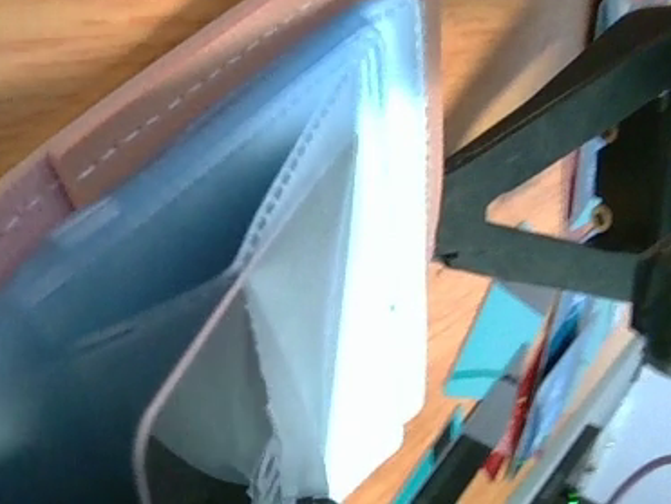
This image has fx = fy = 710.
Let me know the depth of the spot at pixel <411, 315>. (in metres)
The depth is 0.132 m.
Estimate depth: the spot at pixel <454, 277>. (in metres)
Depth: 0.175 m.
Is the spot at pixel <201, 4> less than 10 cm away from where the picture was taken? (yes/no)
yes
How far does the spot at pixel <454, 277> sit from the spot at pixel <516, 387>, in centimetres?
Just about 12.5 cm.
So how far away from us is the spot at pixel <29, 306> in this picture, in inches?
2.4 in from the camera.
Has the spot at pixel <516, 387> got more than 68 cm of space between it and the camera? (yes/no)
no
